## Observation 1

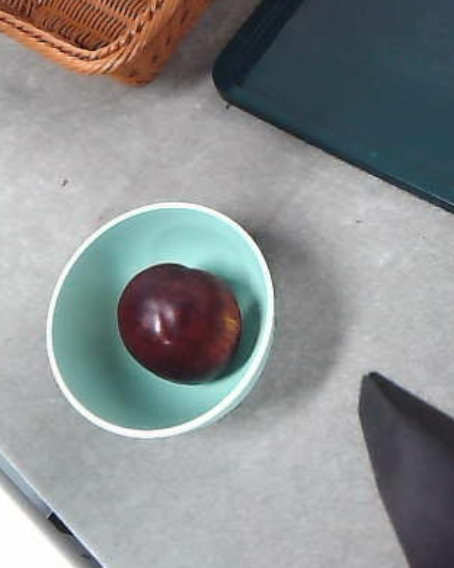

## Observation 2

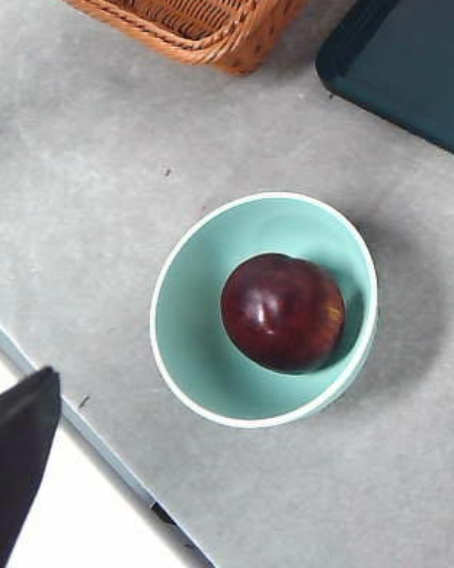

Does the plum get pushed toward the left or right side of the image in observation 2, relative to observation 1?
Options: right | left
right
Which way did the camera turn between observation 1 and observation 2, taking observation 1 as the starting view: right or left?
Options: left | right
left
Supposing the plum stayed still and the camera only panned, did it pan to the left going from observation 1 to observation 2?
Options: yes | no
yes
